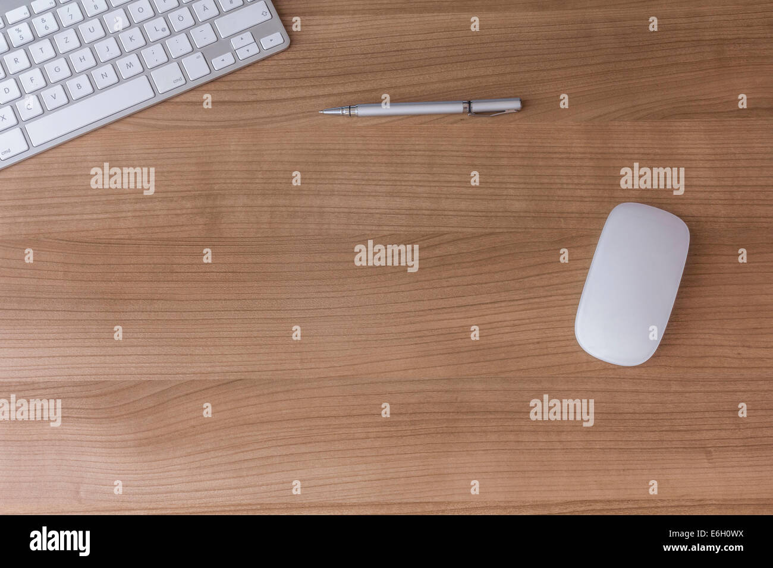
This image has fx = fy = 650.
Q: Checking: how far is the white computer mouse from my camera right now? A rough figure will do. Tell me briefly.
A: Estimated at 441 millimetres.
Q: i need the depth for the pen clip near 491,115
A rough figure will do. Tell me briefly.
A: Roughly 475 millimetres from the viewpoint.
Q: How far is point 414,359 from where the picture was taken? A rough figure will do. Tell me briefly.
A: About 465 millimetres.
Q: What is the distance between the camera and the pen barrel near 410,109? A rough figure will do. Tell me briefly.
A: The camera is 471 millimetres from the pen barrel near 410,109.
